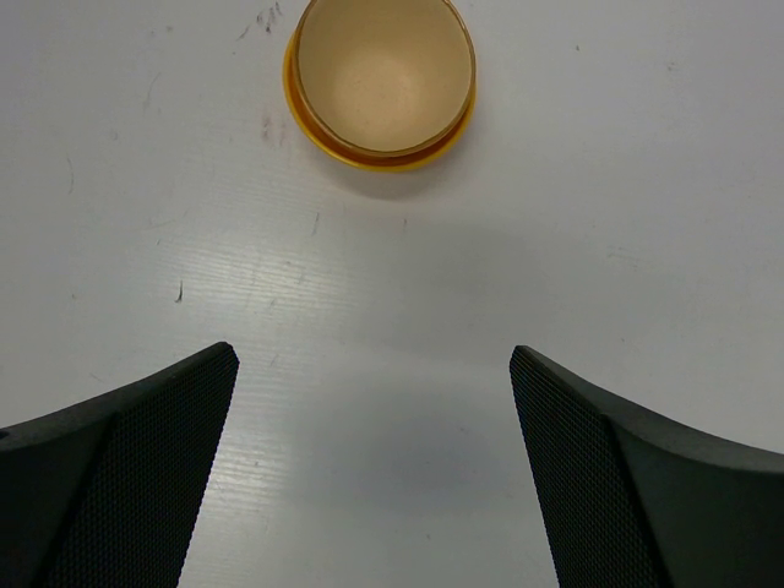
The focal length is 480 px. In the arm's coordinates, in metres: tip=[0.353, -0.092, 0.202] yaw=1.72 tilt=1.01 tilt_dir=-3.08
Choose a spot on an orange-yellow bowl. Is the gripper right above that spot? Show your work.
Orange-yellow bowl: at (380, 72)
Where the gripper would land: (345, 354)
Gap right in the picture ≈ 0.017 m
Gap up in the picture ≈ 0.197 m
Picture right, in the arm's axes = (cos(yaw), sin(yaw)) = (cos(1.72), sin(1.72)) = (-0.149, 0.989)
Picture up, in the arm's axes = (-sin(yaw), cos(yaw)) = (-0.989, -0.149)
Move = gap right × picture right + gap up × picture up = 0.017 × (-0.149, 0.989) + 0.197 × (-0.989, -0.149) = (-0.197, -0.013) m
Goal = tip + move = (0.353, -0.092) + (-0.197, -0.013) = (0.156, -0.105) m
Distance to move = √((-0.197)² + (-0.013)²) = 0.197 m
Lined up (within 0.02 m)? 0.197 ≥ 0.02, so no
